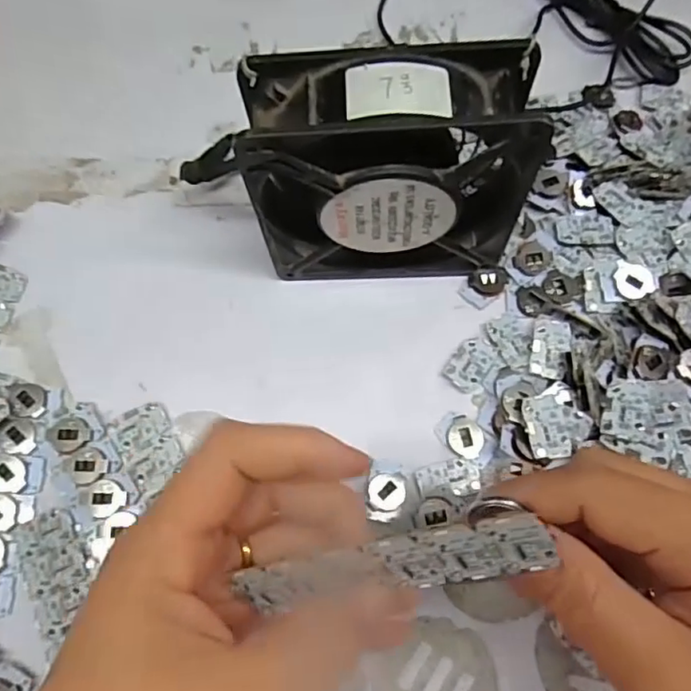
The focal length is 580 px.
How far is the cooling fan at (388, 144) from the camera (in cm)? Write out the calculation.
Edges: (180, 170), (551, 151)
Actual span ≈ 17.3 cm
Apparent span = sqrt((551 - 180)^2 + (170 - 151)^2) = 371 px
Depth = focal length * actual span / apparent span = 580 * 17.3 / 371 = 27.0 cm
